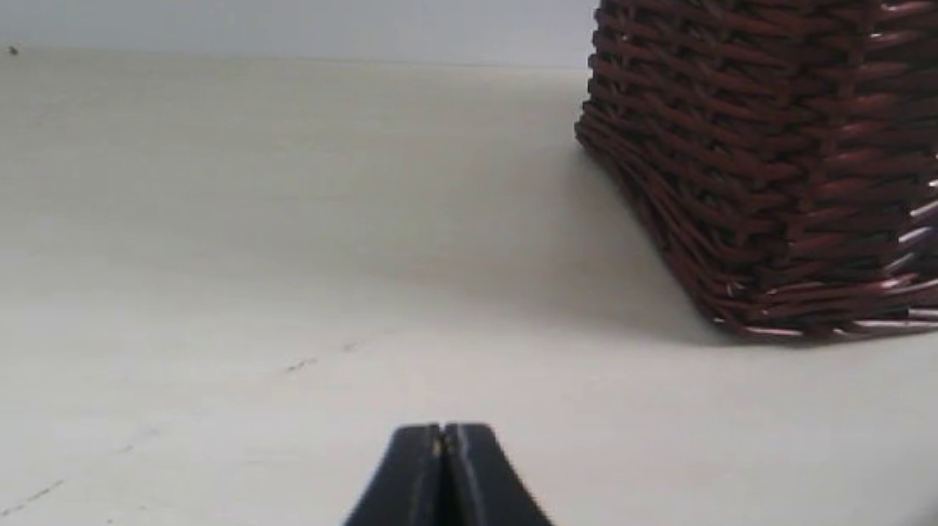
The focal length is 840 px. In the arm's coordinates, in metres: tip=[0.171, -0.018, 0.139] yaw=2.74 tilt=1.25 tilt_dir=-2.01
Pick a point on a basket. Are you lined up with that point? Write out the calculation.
Basket: at (795, 96)
Spot straight below the gripper: below the picture
Offset right in the picture ≈ 0.155 m
Offset up in the picture ≈ 0.244 m
Picture right, in the arm's axes = (cos(yaw), sin(yaw)) = (cos(2.74), sin(2.74)) = (-0.920, 0.391)
Picture up, in the arm's axes = (-sin(yaw), cos(yaw)) = (-0.391, -0.920)
Move = offset right · picture right + offset up · picture up = 0.155 · (-0.920, 0.391) + 0.244 · (-0.391, -0.920) = (-0.238, -0.164) m
Goal = tip + move = (0.171, -0.018) + (-0.238, -0.164) = (-0.067, -0.182) m
Length of the move = √((-0.238)² + (-0.164)²) = 0.289 m
Lined up (within 0.02 m)? 0.289 ≥ 0.02, so no
